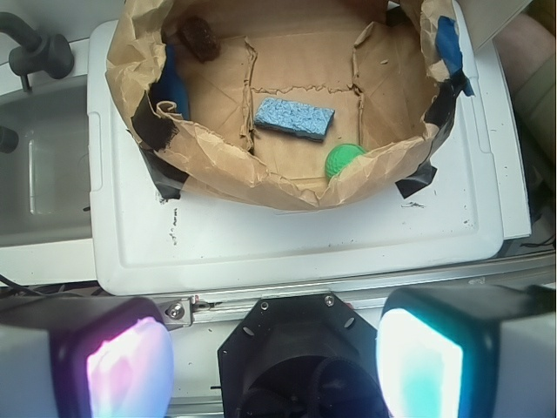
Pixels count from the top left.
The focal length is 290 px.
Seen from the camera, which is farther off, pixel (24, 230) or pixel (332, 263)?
Pixel (24, 230)
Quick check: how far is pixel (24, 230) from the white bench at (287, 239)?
30.6 cm
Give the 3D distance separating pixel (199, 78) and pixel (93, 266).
22.6 cm
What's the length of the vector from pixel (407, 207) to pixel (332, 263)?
9.0 cm
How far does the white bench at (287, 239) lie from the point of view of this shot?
27.7 cm
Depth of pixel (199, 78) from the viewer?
29.4 cm
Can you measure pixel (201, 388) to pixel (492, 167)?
36.5 cm
